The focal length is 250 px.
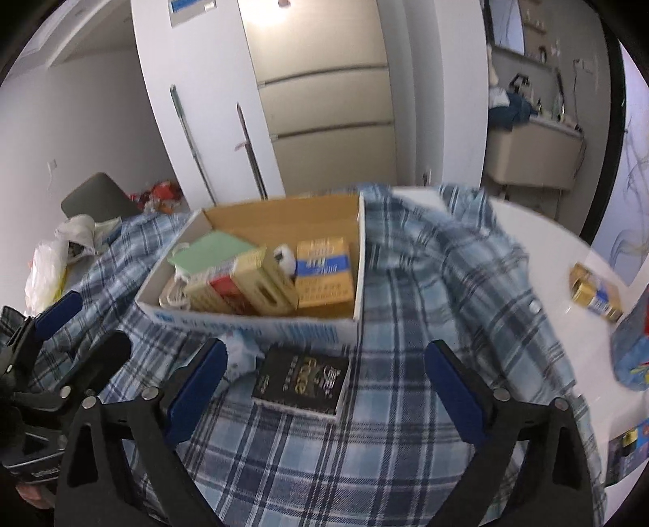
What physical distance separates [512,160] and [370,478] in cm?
144.1

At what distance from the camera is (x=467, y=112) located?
83.2 cm

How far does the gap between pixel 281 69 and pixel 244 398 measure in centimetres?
104.5

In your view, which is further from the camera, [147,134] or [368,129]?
[147,134]

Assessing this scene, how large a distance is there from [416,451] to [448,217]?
225 millimetres

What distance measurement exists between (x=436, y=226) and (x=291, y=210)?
18.8 centimetres

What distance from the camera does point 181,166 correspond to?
150.1 cm

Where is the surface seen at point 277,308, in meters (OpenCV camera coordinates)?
(-0.038, 0.031, 0.204)

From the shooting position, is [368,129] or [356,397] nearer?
[356,397]

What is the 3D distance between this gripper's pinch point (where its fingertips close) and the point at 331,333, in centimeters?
6.0

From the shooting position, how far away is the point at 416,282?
0.786ft

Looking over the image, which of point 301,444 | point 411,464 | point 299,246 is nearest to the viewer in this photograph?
point 411,464

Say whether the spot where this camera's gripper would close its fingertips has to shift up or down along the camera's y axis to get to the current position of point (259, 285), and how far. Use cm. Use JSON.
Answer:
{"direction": "up", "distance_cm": 2.6}

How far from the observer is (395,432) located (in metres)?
0.143

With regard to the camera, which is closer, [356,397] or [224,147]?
[356,397]

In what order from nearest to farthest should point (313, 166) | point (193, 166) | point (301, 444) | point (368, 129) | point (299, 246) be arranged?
point (301, 444) < point (299, 246) < point (368, 129) < point (313, 166) < point (193, 166)

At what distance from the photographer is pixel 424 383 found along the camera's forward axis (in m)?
0.165

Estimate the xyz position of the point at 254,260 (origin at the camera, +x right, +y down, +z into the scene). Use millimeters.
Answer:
(-52, -8, 182)

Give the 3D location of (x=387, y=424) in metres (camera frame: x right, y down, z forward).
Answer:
(0.046, 0.109, 0.148)

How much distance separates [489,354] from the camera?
15.6 centimetres

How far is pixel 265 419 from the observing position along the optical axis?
0.533ft

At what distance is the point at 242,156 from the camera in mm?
1479

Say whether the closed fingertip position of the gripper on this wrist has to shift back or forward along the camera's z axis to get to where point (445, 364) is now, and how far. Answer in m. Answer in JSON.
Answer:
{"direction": "back", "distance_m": 0.044}

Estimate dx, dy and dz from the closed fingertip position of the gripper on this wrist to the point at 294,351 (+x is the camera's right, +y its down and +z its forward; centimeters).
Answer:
(-2.3, 2.4, 5.3)

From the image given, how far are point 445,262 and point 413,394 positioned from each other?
12.5 centimetres

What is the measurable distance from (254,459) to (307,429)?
47 mm

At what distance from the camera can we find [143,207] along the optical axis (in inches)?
87.65
